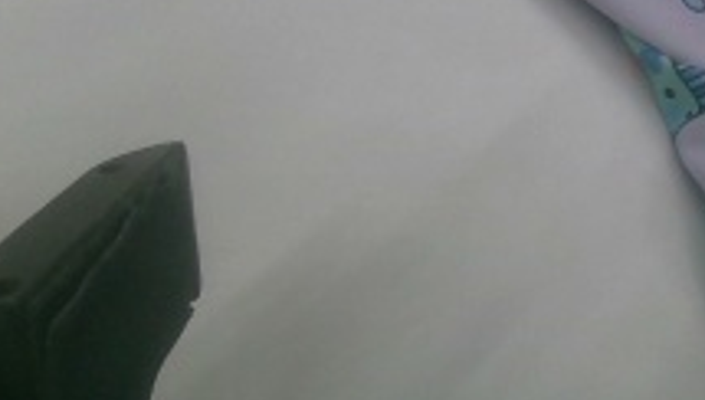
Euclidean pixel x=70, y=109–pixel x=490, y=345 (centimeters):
10
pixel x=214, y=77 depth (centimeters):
15
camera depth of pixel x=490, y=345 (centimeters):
13
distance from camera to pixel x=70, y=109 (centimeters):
15
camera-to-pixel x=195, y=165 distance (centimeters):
15
